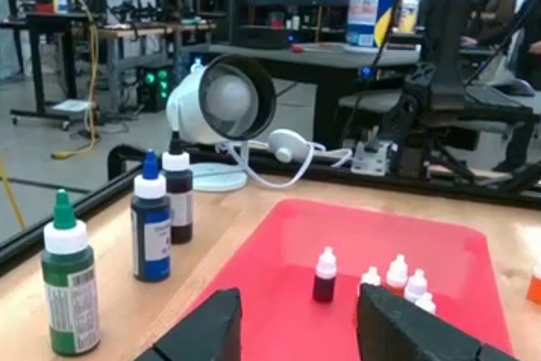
In an unaltered print of this photo, which half, right or left, should you tell a friend to check for the green-capped bottle at 68,254?
a) left
b) right

a

Supposing the image were spun a quarter turn four times, would the small food coloring bottle at 325,282 lie to the left or right of the green-capped bottle at 68,254?
a) left
b) right

b

From the camera's view, which way should the gripper move to reach the small food coloring bottle at 325,282: right or left?
a) right
b) left

a

